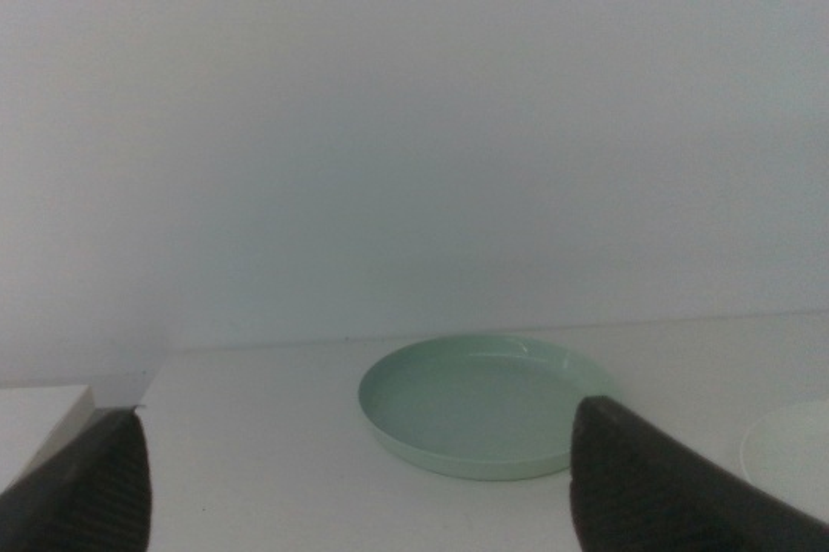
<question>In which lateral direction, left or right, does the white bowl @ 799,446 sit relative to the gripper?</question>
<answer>Looks like right.</answer>
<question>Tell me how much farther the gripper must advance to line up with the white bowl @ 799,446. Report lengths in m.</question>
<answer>Estimated 0.259 m.</answer>
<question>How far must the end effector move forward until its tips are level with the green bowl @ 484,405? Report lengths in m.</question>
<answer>Close to 0.341 m.</answer>
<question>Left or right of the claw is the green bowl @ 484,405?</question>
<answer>The answer is right.</answer>
